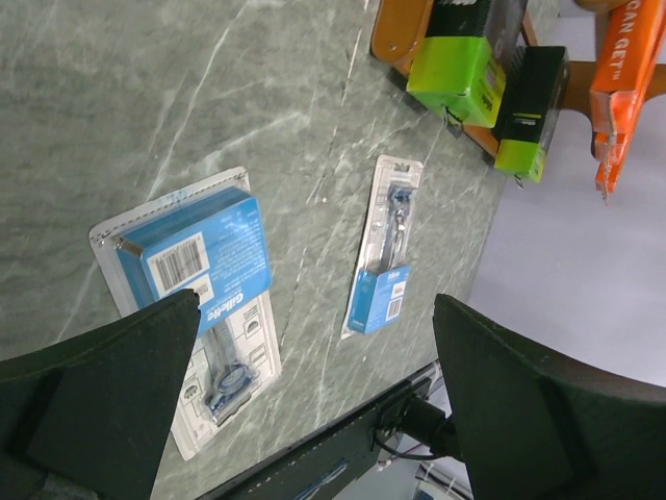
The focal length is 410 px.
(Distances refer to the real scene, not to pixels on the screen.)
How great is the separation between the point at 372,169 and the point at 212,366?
0.745ft

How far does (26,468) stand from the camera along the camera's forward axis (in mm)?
68

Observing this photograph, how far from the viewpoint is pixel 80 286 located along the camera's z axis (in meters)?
0.203

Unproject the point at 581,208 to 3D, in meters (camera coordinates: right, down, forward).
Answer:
(0.486, -0.085, 0.786)

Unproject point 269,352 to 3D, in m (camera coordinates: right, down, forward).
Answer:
(-0.053, 0.084, 0.344)

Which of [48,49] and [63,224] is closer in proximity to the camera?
[48,49]

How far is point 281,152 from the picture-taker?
0.945 ft

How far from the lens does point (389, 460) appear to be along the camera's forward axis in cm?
70.4

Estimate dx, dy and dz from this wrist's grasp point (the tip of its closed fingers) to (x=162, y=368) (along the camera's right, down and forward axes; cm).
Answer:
(-4.3, 1.6, -3.2)

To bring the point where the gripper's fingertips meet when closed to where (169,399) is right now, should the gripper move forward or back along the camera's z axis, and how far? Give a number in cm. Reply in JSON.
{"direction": "back", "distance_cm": 2.7}

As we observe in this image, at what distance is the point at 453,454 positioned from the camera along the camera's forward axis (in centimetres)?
60.4

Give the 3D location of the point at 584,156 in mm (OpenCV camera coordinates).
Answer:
(489, -186, 781)

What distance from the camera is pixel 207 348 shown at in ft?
0.930

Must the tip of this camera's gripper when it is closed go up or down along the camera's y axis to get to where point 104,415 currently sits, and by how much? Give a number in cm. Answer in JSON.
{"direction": "down", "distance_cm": 1.8}

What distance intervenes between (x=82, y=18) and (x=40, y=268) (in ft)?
0.364

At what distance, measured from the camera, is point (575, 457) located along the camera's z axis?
0.205 ft

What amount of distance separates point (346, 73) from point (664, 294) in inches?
29.04

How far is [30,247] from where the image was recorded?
17.9 cm

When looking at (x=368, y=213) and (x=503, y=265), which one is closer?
(x=368, y=213)

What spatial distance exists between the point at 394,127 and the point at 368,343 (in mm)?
258

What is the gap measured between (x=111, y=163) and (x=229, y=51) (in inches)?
3.63

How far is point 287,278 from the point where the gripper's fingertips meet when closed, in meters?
0.189

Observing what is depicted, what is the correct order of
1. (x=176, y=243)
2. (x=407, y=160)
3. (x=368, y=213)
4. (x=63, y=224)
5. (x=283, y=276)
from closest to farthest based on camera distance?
(x=63, y=224) < (x=176, y=243) < (x=283, y=276) < (x=368, y=213) < (x=407, y=160)

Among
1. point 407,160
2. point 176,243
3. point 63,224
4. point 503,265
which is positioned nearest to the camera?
point 63,224

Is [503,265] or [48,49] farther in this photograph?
[503,265]

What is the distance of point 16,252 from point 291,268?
19.3cm

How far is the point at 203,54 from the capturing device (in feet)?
0.717
